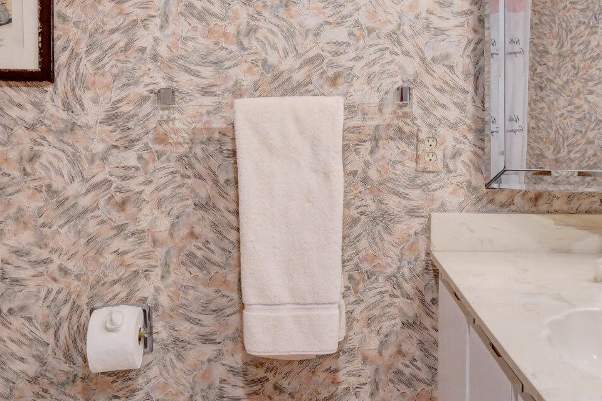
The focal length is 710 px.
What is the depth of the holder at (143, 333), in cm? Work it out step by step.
Endpoints: (105, 329), (153, 329)
True span ≈ 12.5 cm
Span in the image = 153 - 105 = 48 px
Distance = focal length * true span / span in the image = 710 * 12.5 / 48 = 184.9 cm
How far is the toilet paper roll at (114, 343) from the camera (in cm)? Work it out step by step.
Endpoints: (118, 305), (118, 371)
True span ≈ 17.1 cm
Span in the image = 371 - 305 = 66 px
Distance = focal length * true span / span in the image = 710 * 17.1 / 66 = 184.0 cm
